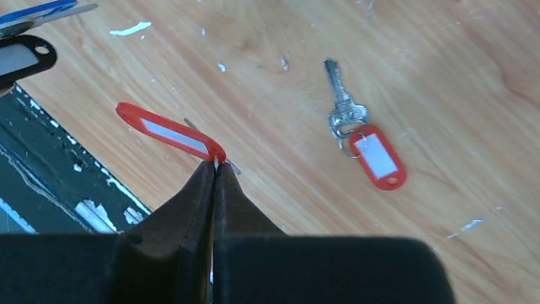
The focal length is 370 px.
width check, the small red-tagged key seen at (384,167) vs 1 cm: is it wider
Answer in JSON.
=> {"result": true}
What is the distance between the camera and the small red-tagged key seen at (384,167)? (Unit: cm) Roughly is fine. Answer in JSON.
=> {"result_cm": 24}
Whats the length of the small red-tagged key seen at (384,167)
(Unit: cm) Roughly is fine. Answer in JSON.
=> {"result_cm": 5}
